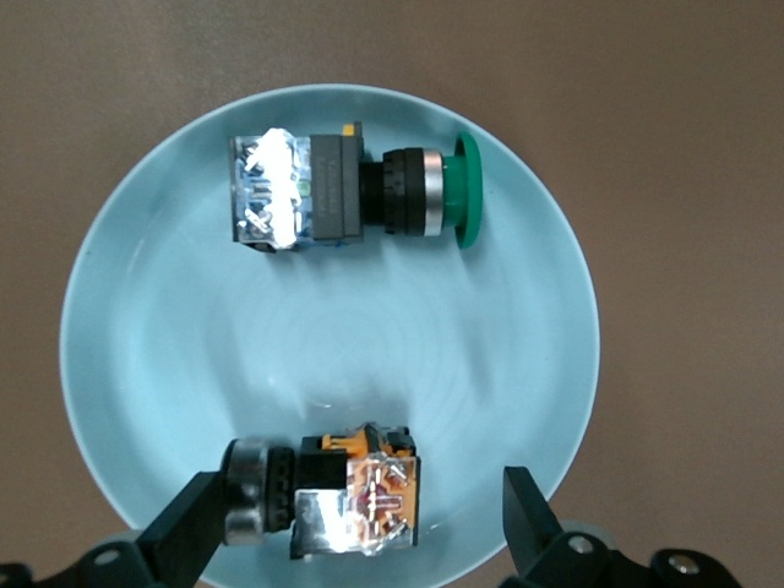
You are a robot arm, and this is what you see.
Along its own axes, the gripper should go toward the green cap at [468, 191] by 3.3 cm right and 9.7 cm up.
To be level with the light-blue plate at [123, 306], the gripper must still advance 1.0 cm.
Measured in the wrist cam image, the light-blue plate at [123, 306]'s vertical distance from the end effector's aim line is 5.9 cm up.
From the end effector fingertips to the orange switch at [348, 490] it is 1.2 cm.
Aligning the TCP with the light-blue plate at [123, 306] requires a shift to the left.
